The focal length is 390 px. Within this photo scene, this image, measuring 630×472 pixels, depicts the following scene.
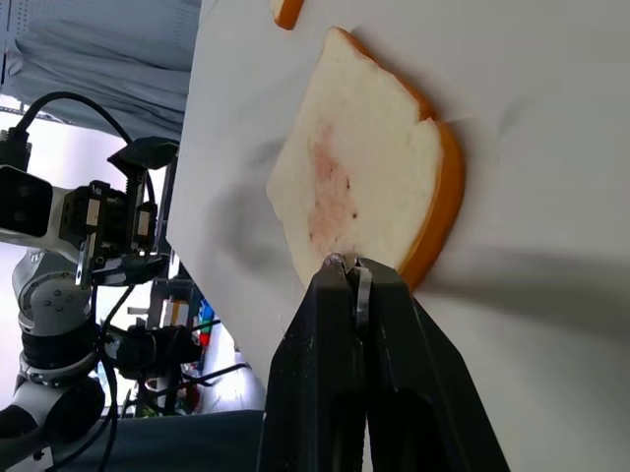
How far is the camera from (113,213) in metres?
0.294

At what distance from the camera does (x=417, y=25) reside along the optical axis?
0.537ft

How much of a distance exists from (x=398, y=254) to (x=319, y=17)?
0.612 ft

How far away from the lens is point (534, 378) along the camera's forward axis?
0.108 meters

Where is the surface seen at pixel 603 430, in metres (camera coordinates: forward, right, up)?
(0.093, 0.070, -0.047)

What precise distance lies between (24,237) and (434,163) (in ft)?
0.889

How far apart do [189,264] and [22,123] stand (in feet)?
0.910

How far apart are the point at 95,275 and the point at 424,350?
0.266 m

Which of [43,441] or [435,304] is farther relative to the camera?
[43,441]

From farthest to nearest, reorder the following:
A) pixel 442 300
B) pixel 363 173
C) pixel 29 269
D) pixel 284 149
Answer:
pixel 29 269 > pixel 284 149 > pixel 363 173 > pixel 442 300

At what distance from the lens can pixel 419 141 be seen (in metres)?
0.141

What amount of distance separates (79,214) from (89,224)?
0.011 metres

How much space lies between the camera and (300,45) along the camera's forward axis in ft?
0.902

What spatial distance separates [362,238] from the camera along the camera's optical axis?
0.165 meters

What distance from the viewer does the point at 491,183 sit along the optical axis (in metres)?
0.125

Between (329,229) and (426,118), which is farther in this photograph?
(329,229)

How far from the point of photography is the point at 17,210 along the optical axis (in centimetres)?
25.6

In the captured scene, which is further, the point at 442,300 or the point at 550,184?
the point at 442,300

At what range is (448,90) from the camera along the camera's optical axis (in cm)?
14.4

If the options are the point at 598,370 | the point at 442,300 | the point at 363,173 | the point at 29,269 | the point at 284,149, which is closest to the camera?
the point at 598,370

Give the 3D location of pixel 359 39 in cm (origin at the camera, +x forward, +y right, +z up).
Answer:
(20.4, 2.5, 10.3)

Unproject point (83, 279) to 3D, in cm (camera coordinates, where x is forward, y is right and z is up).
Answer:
(26.8, -15.8, -3.1)
